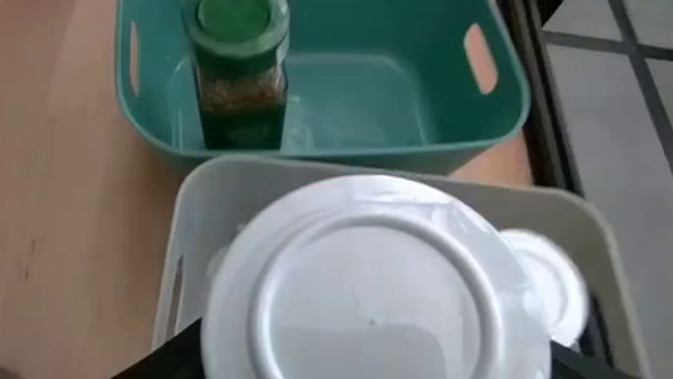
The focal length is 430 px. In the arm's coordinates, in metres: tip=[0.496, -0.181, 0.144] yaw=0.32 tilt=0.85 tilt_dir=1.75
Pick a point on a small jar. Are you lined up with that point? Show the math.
Small jar: pixel (237, 28)
Spot straight below the gripper: (339, 307)
Gap right in the picture ≈ -0.033 m
Gap up in the picture ≈ 0.119 m
Picture right, in the arm's axes = (cos(yaw), sin(yaw)) = (cos(0.32), sin(0.32)) = (0.949, 0.315)
Picture up, in the arm's axes = (-sin(yaw), cos(yaw)) = (-0.315, 0.949)
Move = gap right * picture right + gap up * picture up = -0.033 * (0.949, 0.315) + 0.119 * (-0.315, 0.949) = (-0.069, 0.103) m
New position = tip + move = (0.496, -0.181) + (-0.069, 0.103) = (0.427, -0.078) m
Length of the move = sqrt((-0.069)^2 + 0.103^2) = 0.124 m
Lined up (within 0.02 m)? 0.124 >= 0.02, so no
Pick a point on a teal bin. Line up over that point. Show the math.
Teal bin: pixel (392, 107)
Spot straight below the gripper: (339, 307)
Gap right in the picture ≈ 0.077 m
Gap up in the picture ≈ 0.191 m
Picture right, in the arm's axes = (cos(yaw), sin(yaw)) = (cos(0.32), sin(0.32)) = (0.949, 0.315)
Picture up, in the arm's axes = (-sin(yaw), cos(yaw)) = (-0.315, 0.949)
Move = gap right * picture right + gap up * picture up = 0.077 * (0.949, 0.315) + 0.191 * (-0.315, 0.949) = (0.013, 0.206) m
New position = tip + move = (0.496, -0.181) + (0.013, 0.206) = (0.509, 0.025) m
Length of the move = sqrt(0.013^2 + 0.206^2) = 0.206 m
Lined up before the move (within 0.02 m)? 0.206 >= 0.02, so no
